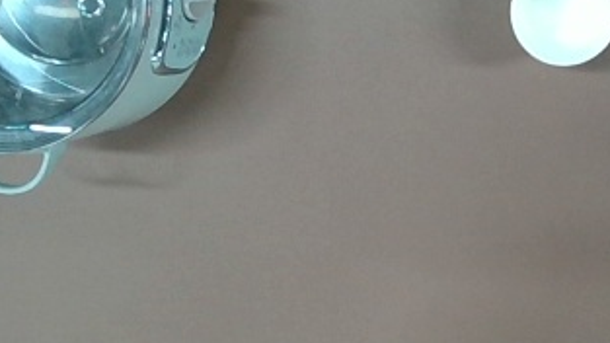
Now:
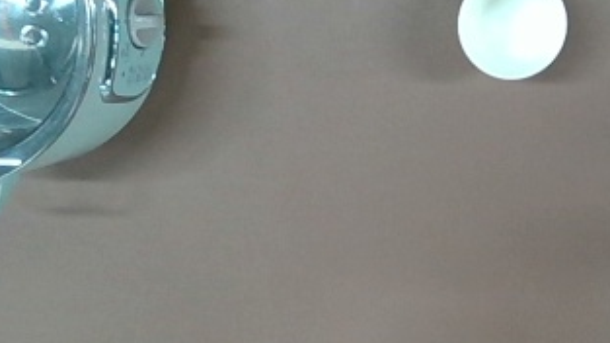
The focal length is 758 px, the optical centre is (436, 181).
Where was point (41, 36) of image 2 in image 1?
[98, 4]
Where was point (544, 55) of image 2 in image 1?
[596, 43]
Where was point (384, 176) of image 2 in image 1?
[425, 159]
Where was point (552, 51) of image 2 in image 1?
[604, 39]
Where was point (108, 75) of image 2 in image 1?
[159, 46]
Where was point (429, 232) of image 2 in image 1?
[468, 217]
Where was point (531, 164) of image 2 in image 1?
[573, 153]
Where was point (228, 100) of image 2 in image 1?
[273, 77]
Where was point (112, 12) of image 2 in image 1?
out of view
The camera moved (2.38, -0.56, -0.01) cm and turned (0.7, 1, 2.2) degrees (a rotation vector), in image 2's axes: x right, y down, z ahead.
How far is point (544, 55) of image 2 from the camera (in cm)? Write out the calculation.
Match in image 1: (596, 43)
Lens distortion: small
Without the rotation = (596, 43) rotated by (-0.7, -1, -2.2) degrees = (577, 47)
Parallax in x = 577 - 544 = 33 px
Pixels from centre = 577 - 436 = 141 px
Depth = (focal length * move right - pixels from centre * move ahead) / parallax = (758 * 2.38 - 141 * (-0.01)) / 33 = (1804.04 - (-1.41)) / 33 = 1805.45 / 33 = 54.7 cm
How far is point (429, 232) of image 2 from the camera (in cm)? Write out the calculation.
Match in image 1: (468, 217)
Lens distortion: small
Without the rotation = (468, 217) rotated by (-0.7, -1, -2.2) degrees = (456, 225)
Parallax in x = 456 - 429 = 27 px
Pixels from centre = 456 - 436 = 20 px
Depth = (focal length * move right - pixels from centre * move ahead) / parallax = (758 * 2.38 - 20 * (-0.01)) / 27 = (1804.04 - (-0.2)) / 27 = 1804.24 / 27 = 66.8 cm
